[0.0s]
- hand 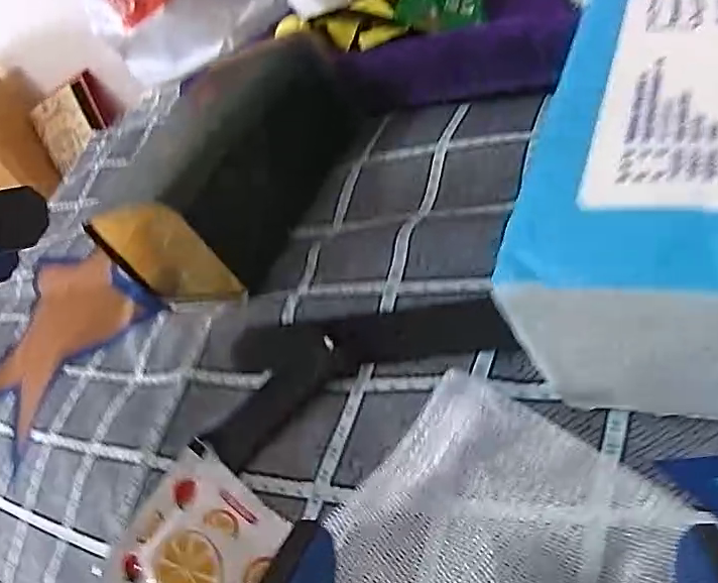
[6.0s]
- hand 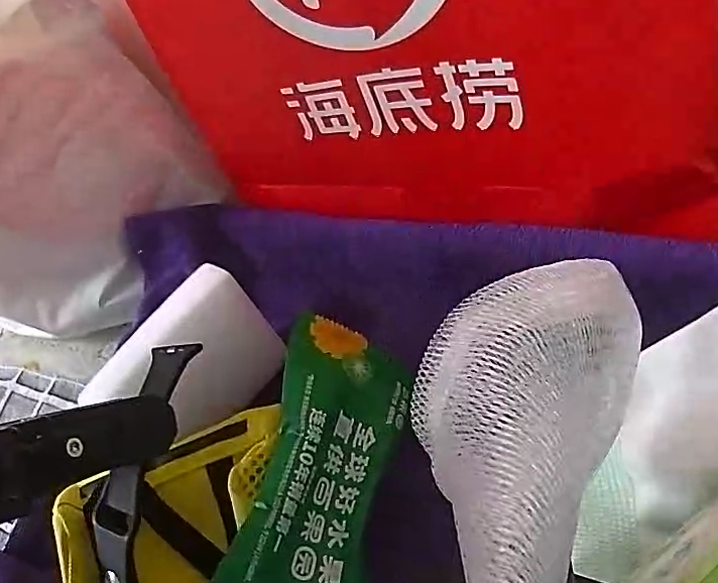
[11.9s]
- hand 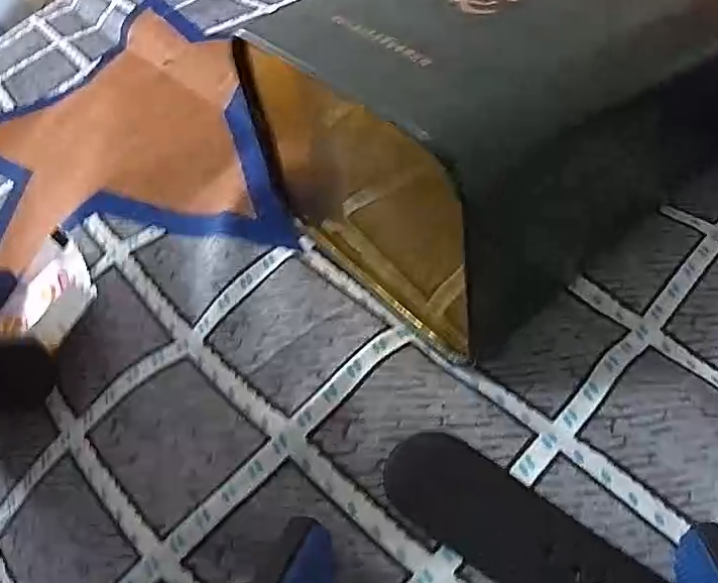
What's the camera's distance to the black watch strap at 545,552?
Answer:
110 millimetres.
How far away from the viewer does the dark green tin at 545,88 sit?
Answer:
101 millimetres.
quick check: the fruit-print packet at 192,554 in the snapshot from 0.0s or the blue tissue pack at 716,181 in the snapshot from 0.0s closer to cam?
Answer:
The blue tissue pack.
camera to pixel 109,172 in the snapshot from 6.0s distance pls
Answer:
296 millimetres.
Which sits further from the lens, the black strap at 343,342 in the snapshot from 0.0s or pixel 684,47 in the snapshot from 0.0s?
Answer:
The black strap at 343,342 in the snapshot from 0.0s.
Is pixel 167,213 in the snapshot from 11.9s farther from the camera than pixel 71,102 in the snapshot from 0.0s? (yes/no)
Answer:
No.
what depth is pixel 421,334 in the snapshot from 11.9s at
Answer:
145 millimetres.
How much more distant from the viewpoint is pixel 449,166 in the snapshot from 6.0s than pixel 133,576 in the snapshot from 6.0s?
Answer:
46 millimetres.
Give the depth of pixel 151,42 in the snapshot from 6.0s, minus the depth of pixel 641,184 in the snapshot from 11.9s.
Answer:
117 millimetres.
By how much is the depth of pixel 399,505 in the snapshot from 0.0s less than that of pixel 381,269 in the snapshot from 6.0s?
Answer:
95 millimetres.
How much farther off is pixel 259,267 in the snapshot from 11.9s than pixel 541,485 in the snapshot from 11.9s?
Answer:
49 millimetres.
